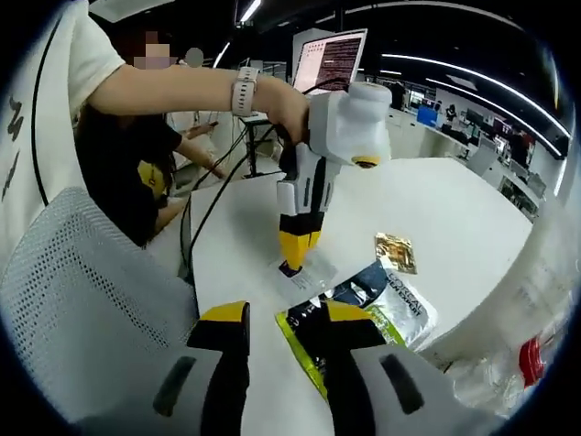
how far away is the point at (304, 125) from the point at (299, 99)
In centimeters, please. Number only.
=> 3.0
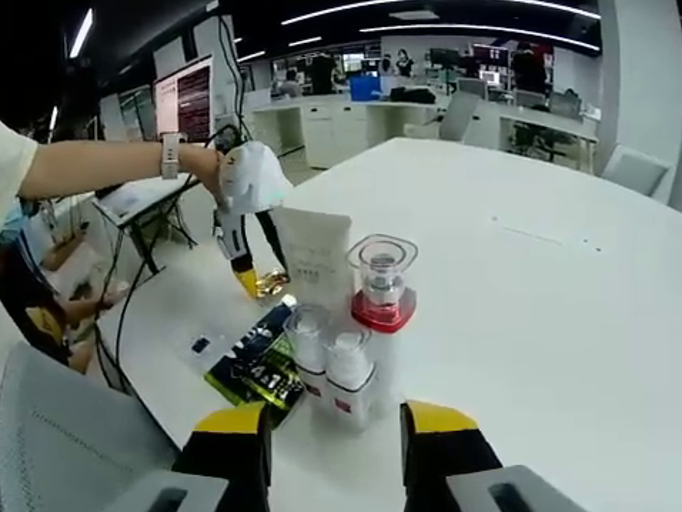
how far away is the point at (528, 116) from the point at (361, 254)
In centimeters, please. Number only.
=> 271.8
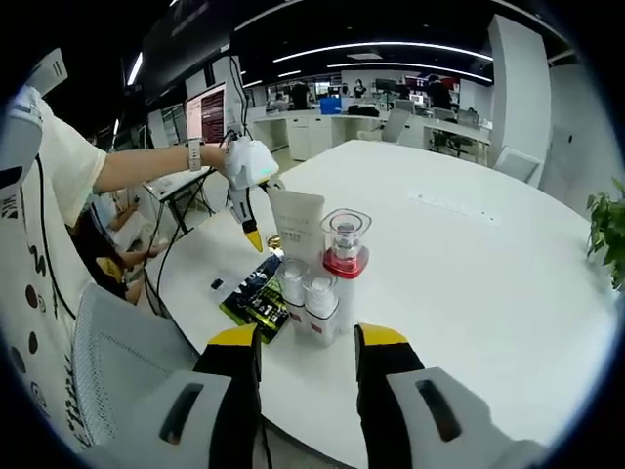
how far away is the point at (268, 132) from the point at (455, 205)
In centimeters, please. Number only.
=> 355.3
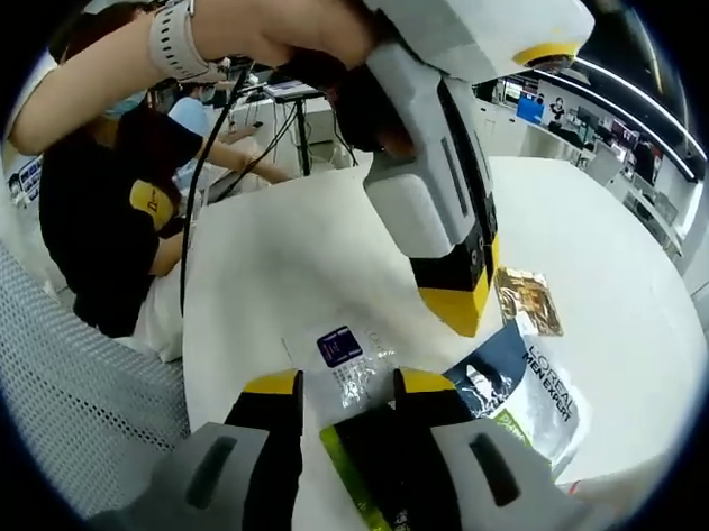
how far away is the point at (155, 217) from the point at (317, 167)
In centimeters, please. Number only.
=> 173.8
